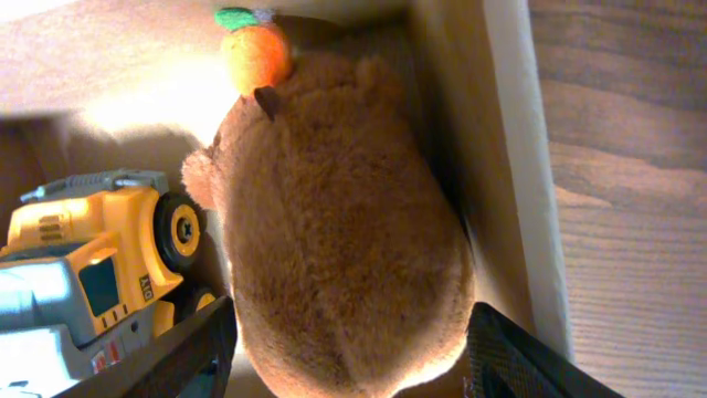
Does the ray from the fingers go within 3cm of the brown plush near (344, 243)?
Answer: Yes
